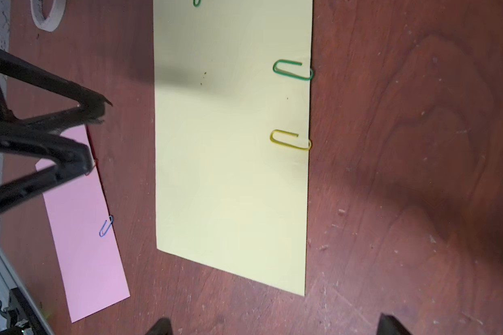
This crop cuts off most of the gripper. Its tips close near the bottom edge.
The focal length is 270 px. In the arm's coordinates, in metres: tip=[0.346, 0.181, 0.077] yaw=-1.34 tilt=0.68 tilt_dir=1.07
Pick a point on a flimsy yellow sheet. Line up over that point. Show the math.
Flimsy yellow sheet: pixel (231, 174)
Going straight down, the gripper lands at: (342, 272)
Gap right in the picture ≈ -0.082 m
Gap up in the picture ≈ 0.050 m
Picture right, in the arm's axes = (cos(yaw), sin(yaw)) = (cos(-1.34), sin(-1.34)) = (0.229, -0.973)
Picture up, in the arm's axes = (-sin(yaw), cos(yaw)) = (0.973, 0.229)
Move = gap right × picture right + gap up × picture up = -0.082 × (0.229, -0.973) + 0.050 × (0.973, 0.229) = (0.030, 0.091) m
Target = tip + move = (0.346, 0.181) + (0.030, 0.091) = (0.376, 0.272) m
Length of the move = √(0.030² + 0.091²) = 0.096 m
Lined up before moving (within 0.02 m)? 0.096 ≥ 0.02, so no
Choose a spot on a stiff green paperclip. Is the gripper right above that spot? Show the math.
Stiff green paperclip: pixel (292, 69)
Going straight down, the gripper lands at: (342, 272)
Gap right in the picture ≈ -0.031 m
Gap up in the picture ≈ 0.110 m
Picture right, in the arm's axes = (cos(yaw), sin(yaw)) = (cos(-1.34), sin(-1.34)) = (0.229, -0.973)
Picture up, in the arm's axes = (-sin(yaw), cos(yaw)) = (0.973, 0.229)
Move = gap right × picture right + gap up × picture up = -0.031 × (0.229, -0.973) + 0.110 × (0.973, 0.229) = (0.100, 0.055) m
Target = tip + move = (0.346, 0.181) + (0.100, 0.055) = (0.446, 0.236) m
Length of the move = √(0.100² + 0.055²) = 0.114 m
Lined up (within 0.02 m)? 0.114 ≥ 0.02, so no
